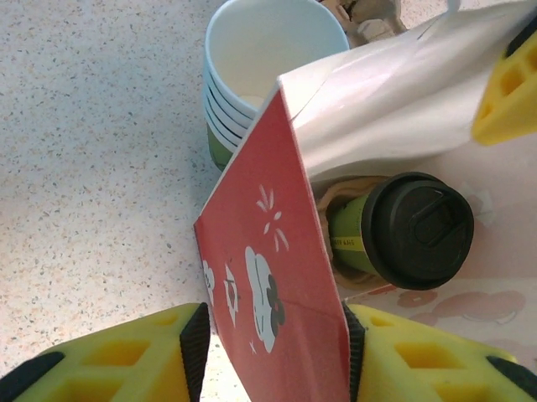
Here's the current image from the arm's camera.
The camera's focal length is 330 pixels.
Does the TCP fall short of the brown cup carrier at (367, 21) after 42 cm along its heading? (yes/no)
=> no
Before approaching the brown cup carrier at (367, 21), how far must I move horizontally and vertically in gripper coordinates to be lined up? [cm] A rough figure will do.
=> right: 9 cm, then up: 8 cm
